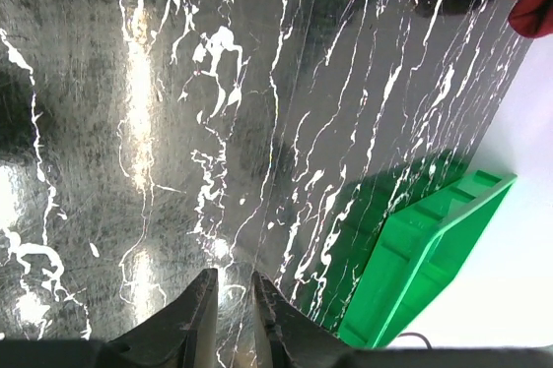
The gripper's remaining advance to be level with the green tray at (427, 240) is 188 millimetres.
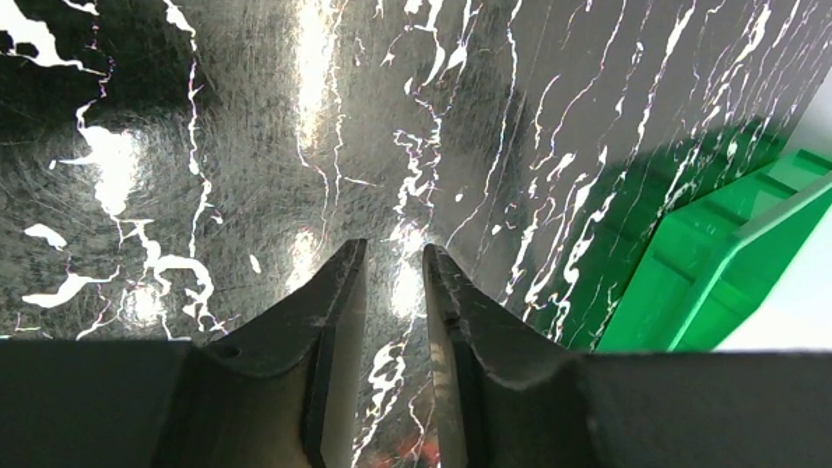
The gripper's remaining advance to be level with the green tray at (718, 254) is 150 millimetres.
